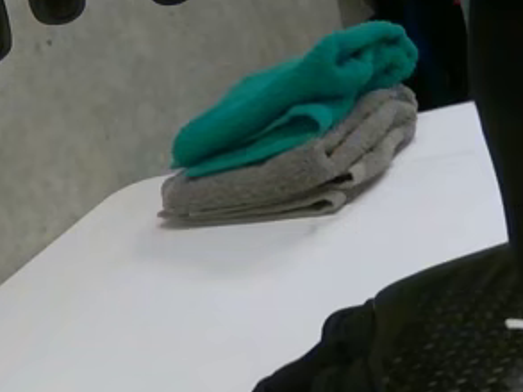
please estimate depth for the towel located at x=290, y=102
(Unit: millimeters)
568 millimeters
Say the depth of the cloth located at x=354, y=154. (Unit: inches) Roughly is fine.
22 inches
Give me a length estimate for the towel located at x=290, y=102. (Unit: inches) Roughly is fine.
10 inches
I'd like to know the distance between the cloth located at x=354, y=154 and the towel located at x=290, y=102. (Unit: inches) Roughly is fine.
3 inches
